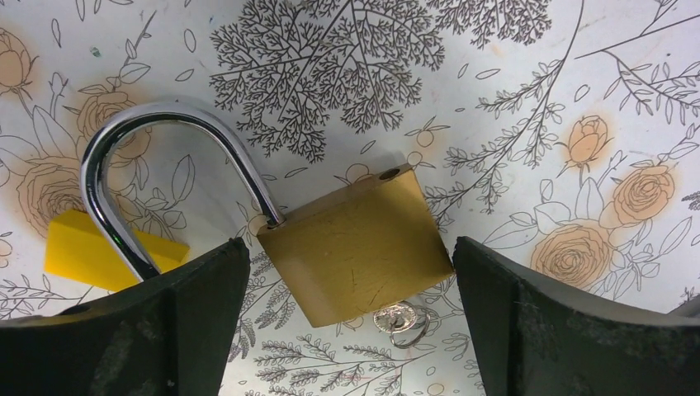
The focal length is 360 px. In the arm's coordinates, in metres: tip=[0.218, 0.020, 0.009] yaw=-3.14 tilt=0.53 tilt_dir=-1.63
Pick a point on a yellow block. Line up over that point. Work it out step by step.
Yellow block: at (106, 252)
Going straight down, the gripper lands at: (351, 245)
Gap right in the image ≈ -0.097 m
Gap up in the image ≈ 0.002 m
Image right, in the arm's axes = (cos(yaw), sin(yaw)) = (cos(-3.14), sin(-3.14)) = (-1.000, -0.002)
Image up, in the arm's axes = (-sin(yaw), cos(yaw)) = (0.002, -1.000)
Move = gap right * image right + gap up * image up = -0.097 * (-1.000, -0.002) + 0.002 * (0.002, -1.000) = (0.097, -0.002) m
Goal = tip + move = (0.218, 0.020) + (0.097, -0.002) = (0.315, 0.018) m
Distance to move = sqrt(0.097^2 + (-0.002)^2) = 0.097 m
Lined up before the move (within 0.02 m)? 0.097 >= 0.02, so no
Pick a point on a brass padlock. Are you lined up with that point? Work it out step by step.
Brass padlock: at (354, 242)
Going straight down, the gripper lands at: (351, 245)
Gap right in the image ≈ 0.001 m
Gap up in the image ≈ 0.006 m
Image right, in the arm's axes = (cos(yaw), sin(yaw)) = (cos(-3.14), sin(-3.14)) = (-1.000, -0.002)
Image up, in the arm's axes = (-sin(yaw), cos(yaw)) = (0.002, -1.000)
Move = gap right * image right + gap up * image up = 0.001 * (-1.000, -0.002) + 0.006 * (0.002, -1.000) = (-0.001, -0.006) m
Goal = tip + move = (0.218, 0.020) + (-0.001, -0.006) = (0.217, 0.014) m
Distance to move = sqrt((-0.001)^2 + (-0.006)^2) = 0.006 m
Lined up (within 0.02 m)? 0.006 < 0.02, so yes
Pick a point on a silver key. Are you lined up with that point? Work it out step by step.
Silver key: at (399, 318)
Going straight down, the gripper lands at: (351, 245)
Gap right in the image ≈ 0.023 m
Gap up in the image ≈ -0.044 m
Image right, in the arm's axes = (cos(yaw), sin(yaw)) = (cos(-3.14), sin(-3.14)) = (-1.000, -0.002)
Image up, in the arm's axes = (-sin(yaw), cos(yaw)) = (0.002, -1.000)
Move = gap right * image right + gap up * image up = 0.023 * (-1.000, -0.002) + (-0.044) * (0.002, -1.000) = (-0.023, 0.044) m
Goal = tip + move = (0.218, 0.020) + (-0.023, 0.044) = (0.195, 0.064) m
Distance to move = sqrt((-0.023)^2 + 0.044^2) = 0.050 m
Lined up (within 0.02 m)? 0.050 >= 0.02, so no
